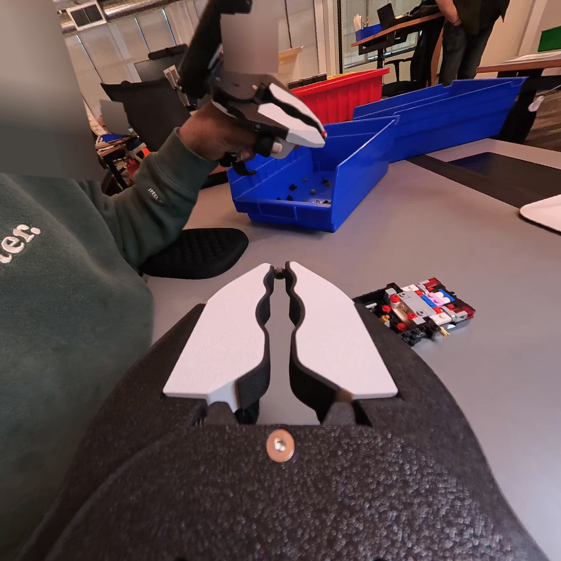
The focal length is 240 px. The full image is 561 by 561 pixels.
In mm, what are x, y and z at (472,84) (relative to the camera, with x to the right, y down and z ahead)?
(481, -491, 590)

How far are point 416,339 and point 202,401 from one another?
0.200m

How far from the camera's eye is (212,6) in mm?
209

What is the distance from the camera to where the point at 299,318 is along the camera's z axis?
9.5cm

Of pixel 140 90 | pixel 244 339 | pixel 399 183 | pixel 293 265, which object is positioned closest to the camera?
pixel 244 339

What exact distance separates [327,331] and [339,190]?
296mm

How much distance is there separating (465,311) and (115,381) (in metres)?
0.323

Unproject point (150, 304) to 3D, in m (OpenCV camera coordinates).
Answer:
(-0.180, 0.033, 0.326)

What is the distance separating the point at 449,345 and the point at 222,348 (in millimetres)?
210

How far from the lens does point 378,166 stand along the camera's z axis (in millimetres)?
450

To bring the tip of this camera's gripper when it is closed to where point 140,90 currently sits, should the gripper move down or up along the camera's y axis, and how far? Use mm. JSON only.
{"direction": "up", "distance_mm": 772}

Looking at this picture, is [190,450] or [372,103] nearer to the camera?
[190,450]

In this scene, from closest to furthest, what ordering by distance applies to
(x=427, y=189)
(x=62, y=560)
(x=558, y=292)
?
1. (x=62, y=560)
2. (x=558, y=292)
3. (x=427, y=189)

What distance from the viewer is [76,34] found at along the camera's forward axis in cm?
458.0

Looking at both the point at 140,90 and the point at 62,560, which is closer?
the point at 62,560

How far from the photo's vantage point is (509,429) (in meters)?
0.153

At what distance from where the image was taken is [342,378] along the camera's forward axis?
0.220 ft

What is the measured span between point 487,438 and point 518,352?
8.0cm

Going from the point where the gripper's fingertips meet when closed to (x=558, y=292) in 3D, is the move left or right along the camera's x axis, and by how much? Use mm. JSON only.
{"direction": "right", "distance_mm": 260}

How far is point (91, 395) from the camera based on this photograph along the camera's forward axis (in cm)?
20.0

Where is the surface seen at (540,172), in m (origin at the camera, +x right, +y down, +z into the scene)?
(0.428, -0.177, 0.387)

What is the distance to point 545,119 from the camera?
256.4 cm

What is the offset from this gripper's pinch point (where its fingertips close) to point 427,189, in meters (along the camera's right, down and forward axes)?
(0.264, -0.154, 0.277)

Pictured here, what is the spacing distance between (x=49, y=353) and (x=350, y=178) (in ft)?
1.271

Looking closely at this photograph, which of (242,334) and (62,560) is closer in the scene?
(62,560)

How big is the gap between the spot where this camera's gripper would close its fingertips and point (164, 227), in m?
0.314

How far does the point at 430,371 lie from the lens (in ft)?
0.227
